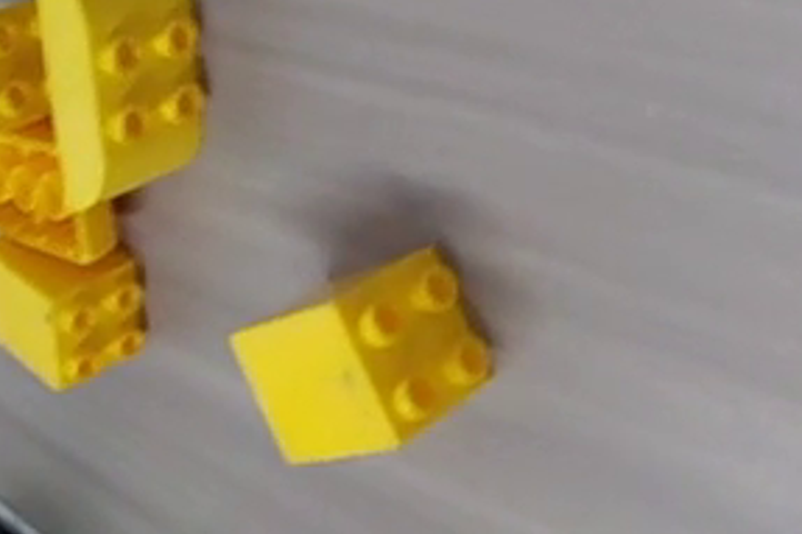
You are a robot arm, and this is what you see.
Q: check: width of the yellow brick seen at (359, 373) < 2.5 in?
[A] Yes
[B] No
A: [A]
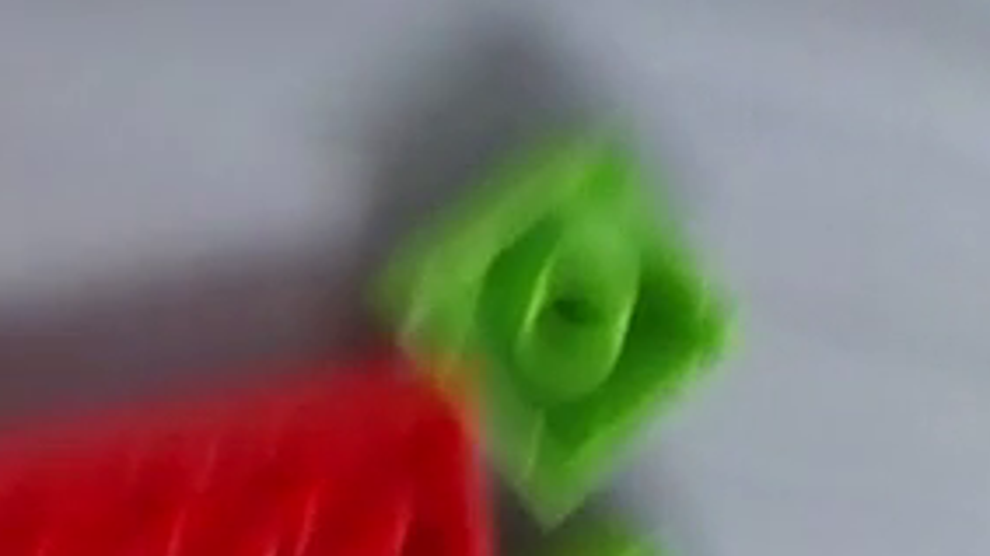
Q: check: width of the green brick seen at (554, 291) < 3 in?
[A] Yes
[B] No
A: [A]
